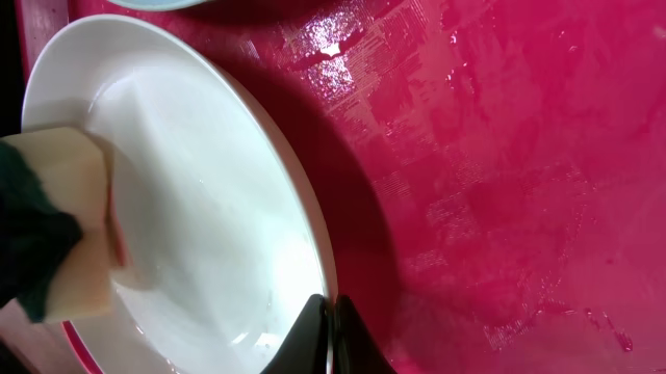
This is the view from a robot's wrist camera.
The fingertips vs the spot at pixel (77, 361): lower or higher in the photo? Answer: higher
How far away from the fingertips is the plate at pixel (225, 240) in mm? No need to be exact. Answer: about 57 millimetres
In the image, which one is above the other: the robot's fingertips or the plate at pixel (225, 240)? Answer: the plate at pixel (225, 240)
